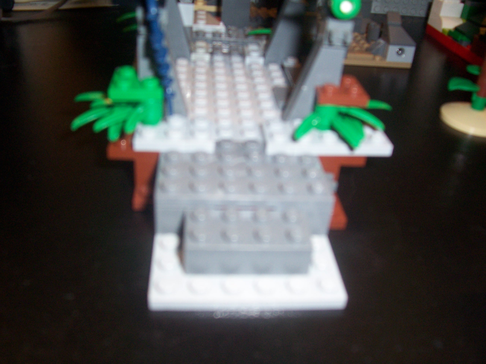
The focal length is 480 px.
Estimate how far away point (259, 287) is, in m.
0.129
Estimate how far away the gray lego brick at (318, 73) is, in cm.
15.5
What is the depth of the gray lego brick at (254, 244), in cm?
12.5
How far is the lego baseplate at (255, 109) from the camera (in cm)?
18.3
